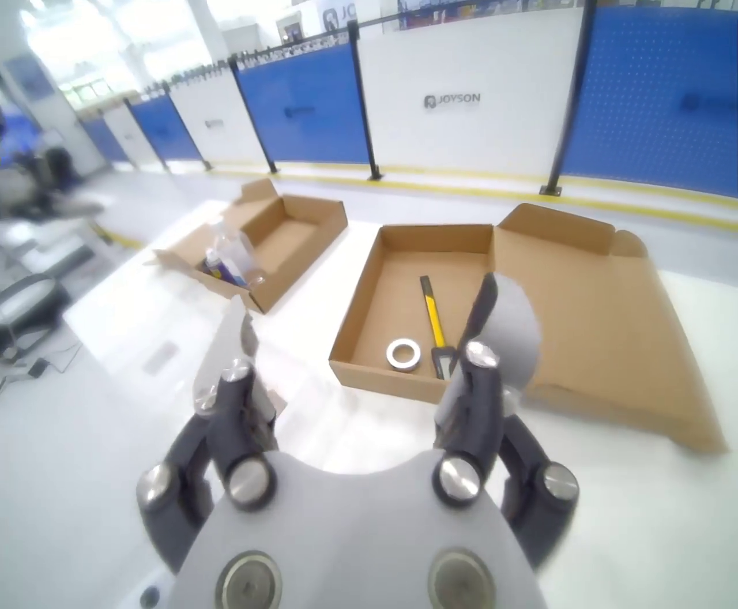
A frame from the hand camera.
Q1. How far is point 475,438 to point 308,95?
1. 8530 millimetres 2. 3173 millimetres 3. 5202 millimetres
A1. 2.

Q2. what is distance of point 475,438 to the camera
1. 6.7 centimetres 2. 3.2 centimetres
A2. 1.

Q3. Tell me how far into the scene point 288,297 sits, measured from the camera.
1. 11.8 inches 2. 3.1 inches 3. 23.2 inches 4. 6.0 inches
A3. 3.

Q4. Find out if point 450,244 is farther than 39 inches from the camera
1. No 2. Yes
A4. 1.

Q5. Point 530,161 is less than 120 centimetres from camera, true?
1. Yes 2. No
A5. 2.

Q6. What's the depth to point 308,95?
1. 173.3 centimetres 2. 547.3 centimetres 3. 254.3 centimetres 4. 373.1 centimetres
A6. 3.

